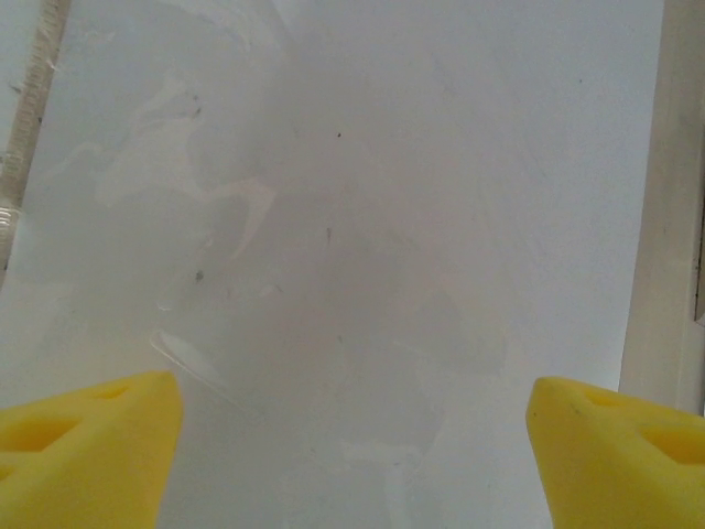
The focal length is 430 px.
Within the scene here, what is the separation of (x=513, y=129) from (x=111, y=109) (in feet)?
0.419

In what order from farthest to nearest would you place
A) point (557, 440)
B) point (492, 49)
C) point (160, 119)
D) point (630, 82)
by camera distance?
point (630, 82) > point (492, 49) > point (160, 119) > point (557, 440)

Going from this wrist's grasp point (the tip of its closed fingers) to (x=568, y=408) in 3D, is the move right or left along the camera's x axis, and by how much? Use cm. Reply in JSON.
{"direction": "right", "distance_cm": 3.9}

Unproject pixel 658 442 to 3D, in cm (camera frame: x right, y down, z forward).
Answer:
(5.0, 2.9, 7.0)

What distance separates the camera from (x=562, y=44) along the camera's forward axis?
167 mm

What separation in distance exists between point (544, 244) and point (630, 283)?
0.181 feet

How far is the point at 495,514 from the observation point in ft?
0.487

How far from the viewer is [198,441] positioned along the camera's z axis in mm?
107

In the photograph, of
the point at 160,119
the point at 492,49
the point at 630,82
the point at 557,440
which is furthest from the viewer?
the point at 630,82

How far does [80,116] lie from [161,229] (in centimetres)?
3.0

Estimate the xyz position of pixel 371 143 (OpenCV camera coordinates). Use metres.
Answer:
(0.006, -0.036, 0.129)

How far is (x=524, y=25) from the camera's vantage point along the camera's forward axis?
0.519 ft

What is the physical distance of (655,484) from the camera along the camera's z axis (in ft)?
0.187

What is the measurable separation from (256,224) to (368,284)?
3.7 centimetres

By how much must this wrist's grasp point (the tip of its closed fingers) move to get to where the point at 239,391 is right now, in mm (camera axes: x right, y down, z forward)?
(-30, 4, 16)

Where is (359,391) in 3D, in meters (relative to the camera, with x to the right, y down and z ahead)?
(0.003, 0.038, 0.126)

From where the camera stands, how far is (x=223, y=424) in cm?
10.9

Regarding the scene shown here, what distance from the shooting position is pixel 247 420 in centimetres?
11.2

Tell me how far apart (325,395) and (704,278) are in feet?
0.656

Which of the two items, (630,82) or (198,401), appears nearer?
(198,401)

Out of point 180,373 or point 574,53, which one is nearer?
point 180,373

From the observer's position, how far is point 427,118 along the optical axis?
13.9cm

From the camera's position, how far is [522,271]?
15.5cm

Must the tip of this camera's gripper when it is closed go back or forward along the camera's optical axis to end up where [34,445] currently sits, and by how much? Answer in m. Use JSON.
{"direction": "back", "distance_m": 0.023}

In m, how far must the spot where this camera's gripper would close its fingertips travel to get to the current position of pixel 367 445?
0.040

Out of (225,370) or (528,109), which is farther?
(528,109)

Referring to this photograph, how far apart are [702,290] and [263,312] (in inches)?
8.37
